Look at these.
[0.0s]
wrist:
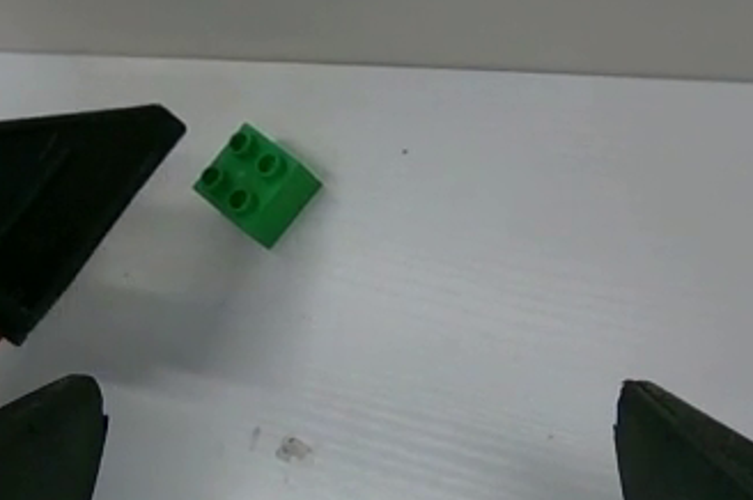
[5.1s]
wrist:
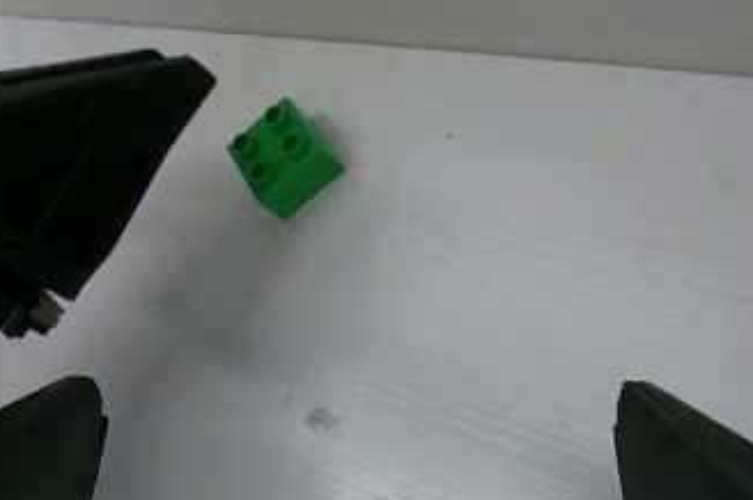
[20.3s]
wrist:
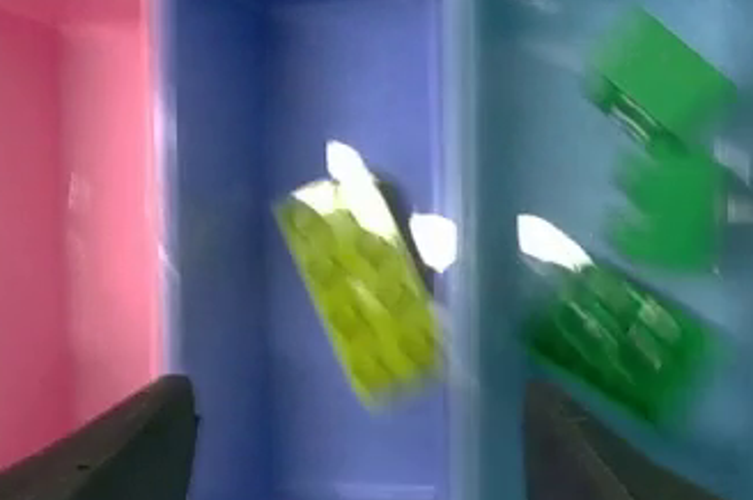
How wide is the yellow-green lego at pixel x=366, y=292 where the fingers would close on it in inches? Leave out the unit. 1.3
